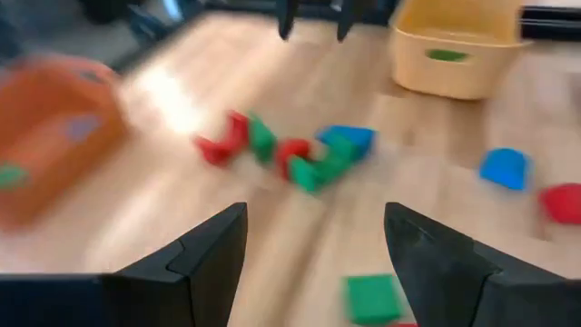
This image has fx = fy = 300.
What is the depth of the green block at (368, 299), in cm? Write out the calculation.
Actual size ≈ 3.5 cm
Endpoints: (347, 301), (398, 298)
Size in pixels = √((398 − 347)² + (301 − 298)²) = 51 px
Depth = focal length × actual size ÷ size in pixels = 300 × 3.5 ÷ 51 = 20.6 cm
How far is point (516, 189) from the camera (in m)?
0.27
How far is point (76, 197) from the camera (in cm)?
31.4
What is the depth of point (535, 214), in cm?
25.3
